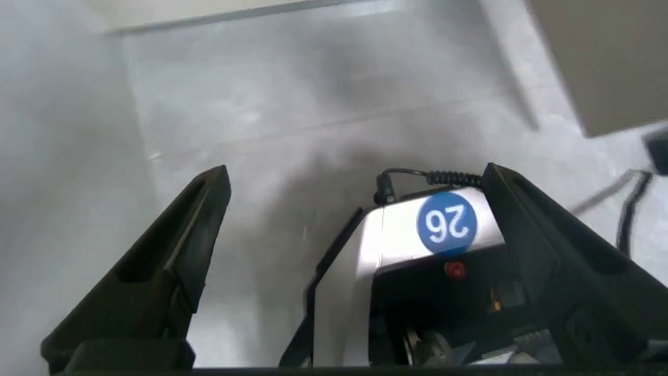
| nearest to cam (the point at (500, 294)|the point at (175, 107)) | point at (500, 294) |
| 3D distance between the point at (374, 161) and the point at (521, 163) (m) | 0.36 |
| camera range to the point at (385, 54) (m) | 0.80 |
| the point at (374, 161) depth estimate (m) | 0.78 |
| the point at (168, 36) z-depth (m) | 0.71 |
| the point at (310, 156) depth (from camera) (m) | 0.76 |
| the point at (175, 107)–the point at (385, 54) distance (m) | 0.48 |
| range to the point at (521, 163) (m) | 0.82 |
